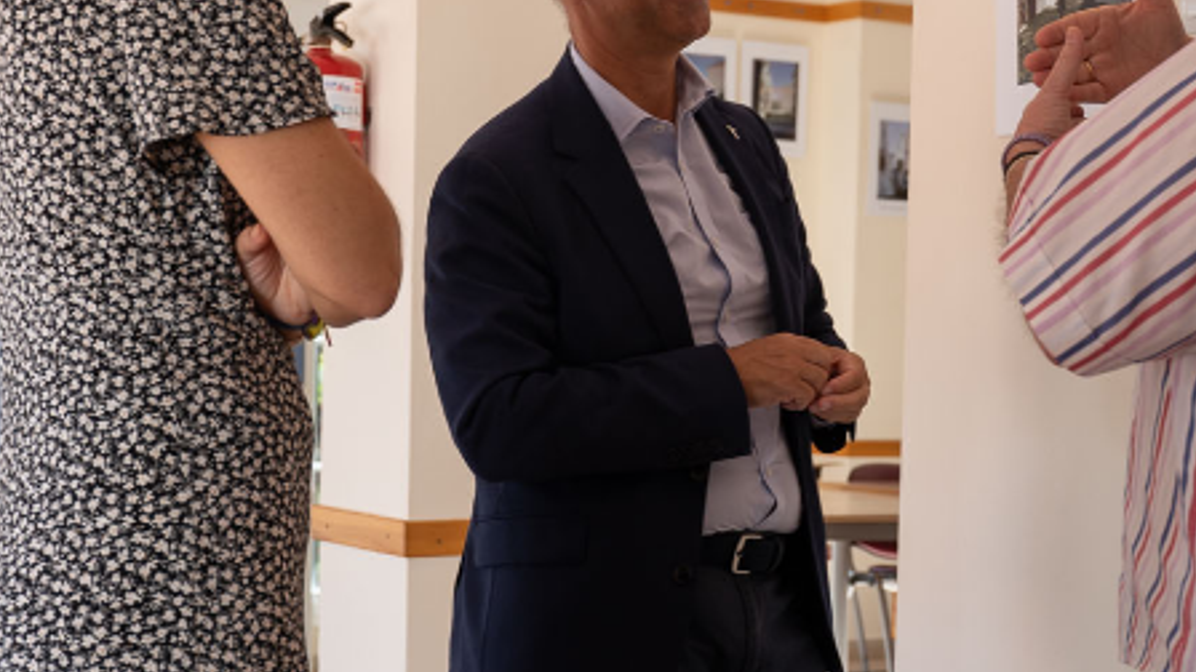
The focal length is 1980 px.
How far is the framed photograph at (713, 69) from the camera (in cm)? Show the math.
Opposite edges: (719, 37), (719, 96)
Actual size ≈ 26.8 cm
Size in pixels = 96 − 37 = 59 px
Distance from the camera = focal length × actual size ÷ size in pixels = 1980 × 26.8 ÷ 59 = 899.4 cm
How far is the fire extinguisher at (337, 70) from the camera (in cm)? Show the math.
Opposite edges: (330, 3), (362, 156)
Actual size ≈ 33.3 cm
Size in pixels = √((362 − 330)² + (156 − 3)²) = 156 px
Distance from the camera = focal length × actual size ÷ size in pixels = 1980 × 33.3 ÷ 156 = 422.7 cm
